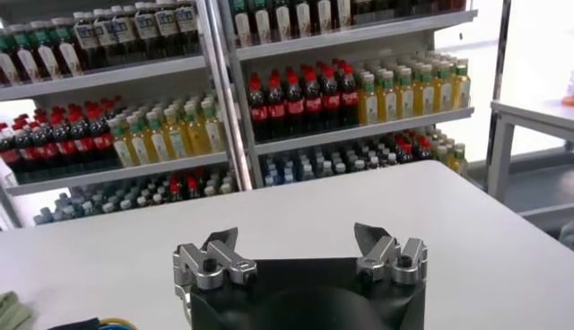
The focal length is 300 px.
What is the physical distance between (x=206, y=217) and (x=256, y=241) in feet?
0.48

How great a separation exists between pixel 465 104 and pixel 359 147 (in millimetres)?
456

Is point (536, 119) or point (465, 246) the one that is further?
point (536, 119)

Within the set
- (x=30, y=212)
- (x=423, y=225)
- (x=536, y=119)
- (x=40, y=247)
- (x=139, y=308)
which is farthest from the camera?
(x=30, y=212)

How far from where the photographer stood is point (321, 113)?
1162 millimetres

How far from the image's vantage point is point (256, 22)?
3.493 feet

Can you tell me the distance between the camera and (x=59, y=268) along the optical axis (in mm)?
501

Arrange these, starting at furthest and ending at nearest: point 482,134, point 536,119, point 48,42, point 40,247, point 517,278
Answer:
point 482,134 > point 48,42 > point 536,119 > point 40,247 > point 517,278

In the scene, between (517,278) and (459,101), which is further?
(459,101)

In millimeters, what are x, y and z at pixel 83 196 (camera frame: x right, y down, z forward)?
(-916, 125, 1307)

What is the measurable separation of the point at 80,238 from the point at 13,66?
0.90 meters

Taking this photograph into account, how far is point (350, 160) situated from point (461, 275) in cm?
92.6

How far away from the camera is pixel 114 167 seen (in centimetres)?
117.3

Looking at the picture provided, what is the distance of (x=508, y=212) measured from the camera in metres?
0.46

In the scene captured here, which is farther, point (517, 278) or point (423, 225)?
point (423, 225)

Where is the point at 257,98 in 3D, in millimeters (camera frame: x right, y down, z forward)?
(-122, -264, 1114)

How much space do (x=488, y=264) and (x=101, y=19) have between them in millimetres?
1289

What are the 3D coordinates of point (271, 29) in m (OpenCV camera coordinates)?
(-0.070, -0.509, 1.082)

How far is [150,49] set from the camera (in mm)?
1069

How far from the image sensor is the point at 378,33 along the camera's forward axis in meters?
1.07

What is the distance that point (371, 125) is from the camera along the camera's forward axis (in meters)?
1.16

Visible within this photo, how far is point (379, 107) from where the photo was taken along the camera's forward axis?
1.16 metres

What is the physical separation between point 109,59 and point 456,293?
48.89 inches
